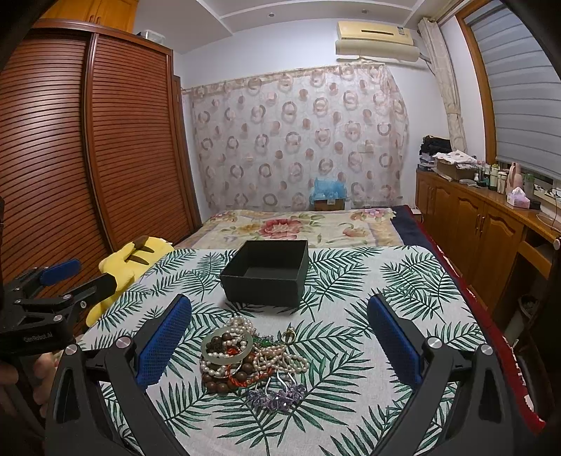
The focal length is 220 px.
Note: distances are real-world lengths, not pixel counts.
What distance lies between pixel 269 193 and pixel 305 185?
0.39 metres

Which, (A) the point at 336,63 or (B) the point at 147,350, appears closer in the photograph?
(B) the point at 147,350

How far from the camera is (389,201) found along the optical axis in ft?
6.75

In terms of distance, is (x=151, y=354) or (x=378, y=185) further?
(x=378, y=185)

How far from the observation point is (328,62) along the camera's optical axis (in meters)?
1.62

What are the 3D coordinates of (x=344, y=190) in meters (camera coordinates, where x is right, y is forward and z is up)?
(0.660, 2.084, 0.466)

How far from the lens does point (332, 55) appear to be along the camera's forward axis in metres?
1.57

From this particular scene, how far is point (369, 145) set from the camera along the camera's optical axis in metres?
1.90

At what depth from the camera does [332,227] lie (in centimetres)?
130.7

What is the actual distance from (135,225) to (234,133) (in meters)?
1.56

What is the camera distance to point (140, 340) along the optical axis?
69 mm

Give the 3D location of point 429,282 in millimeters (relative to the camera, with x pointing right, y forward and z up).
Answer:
(274, 318, -83)

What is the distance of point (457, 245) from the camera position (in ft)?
4.01

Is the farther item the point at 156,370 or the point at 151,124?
the point at 151,124

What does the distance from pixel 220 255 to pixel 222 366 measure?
1.050ft

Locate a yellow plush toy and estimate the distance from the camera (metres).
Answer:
[129, 266], 0.655 metres

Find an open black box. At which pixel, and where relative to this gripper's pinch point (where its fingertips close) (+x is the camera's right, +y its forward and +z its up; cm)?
[268,272], offset (-2.4, 29.7, -3.3)

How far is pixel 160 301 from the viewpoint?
36.8 cm

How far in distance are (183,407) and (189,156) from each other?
8.207 ft

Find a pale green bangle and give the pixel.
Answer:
(227,345)
